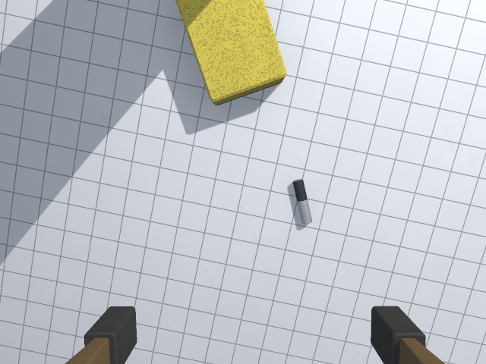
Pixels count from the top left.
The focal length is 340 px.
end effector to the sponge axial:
7.4 inches
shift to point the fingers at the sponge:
0.6 inches left / 5.8 inches up
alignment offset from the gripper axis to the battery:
2.0 inches right / 0.3 inches up
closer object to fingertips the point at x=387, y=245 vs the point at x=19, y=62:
The point at x=387, y=245
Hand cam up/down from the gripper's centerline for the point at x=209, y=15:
Up
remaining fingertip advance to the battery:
8.7 inches
